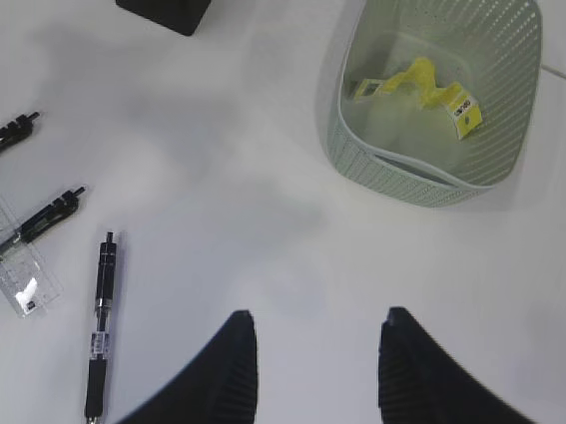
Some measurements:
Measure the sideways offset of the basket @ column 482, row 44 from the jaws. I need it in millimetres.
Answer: Right by 170 millimetres.
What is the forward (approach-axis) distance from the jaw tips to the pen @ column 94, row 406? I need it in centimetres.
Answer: About 16.2 centimetres.
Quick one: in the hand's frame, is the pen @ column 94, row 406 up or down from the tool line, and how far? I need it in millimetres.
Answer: Down by 184 millimetres.
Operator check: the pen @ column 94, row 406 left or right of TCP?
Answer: Left.
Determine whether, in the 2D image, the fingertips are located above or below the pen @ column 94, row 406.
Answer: Above.
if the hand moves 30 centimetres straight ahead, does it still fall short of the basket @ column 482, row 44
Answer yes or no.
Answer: Yes.
